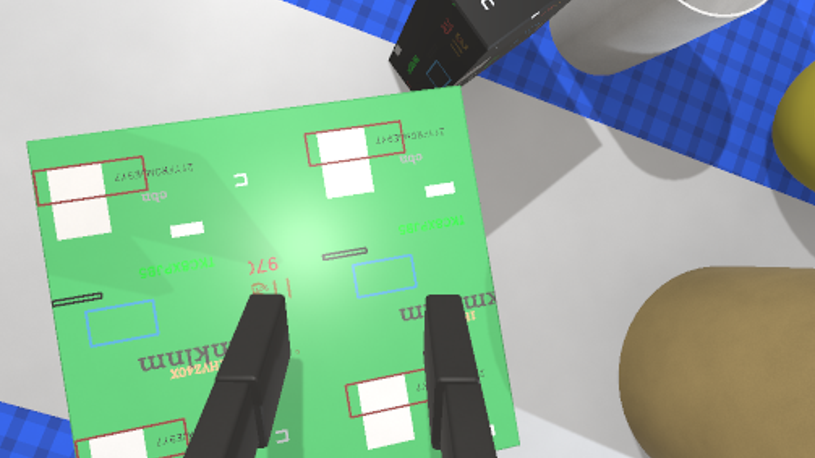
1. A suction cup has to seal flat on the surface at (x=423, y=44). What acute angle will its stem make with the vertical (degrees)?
about 90°
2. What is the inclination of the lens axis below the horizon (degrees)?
about 79°
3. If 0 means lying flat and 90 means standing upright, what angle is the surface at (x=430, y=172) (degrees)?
about 0°
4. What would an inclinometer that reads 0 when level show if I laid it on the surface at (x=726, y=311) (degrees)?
about 88°
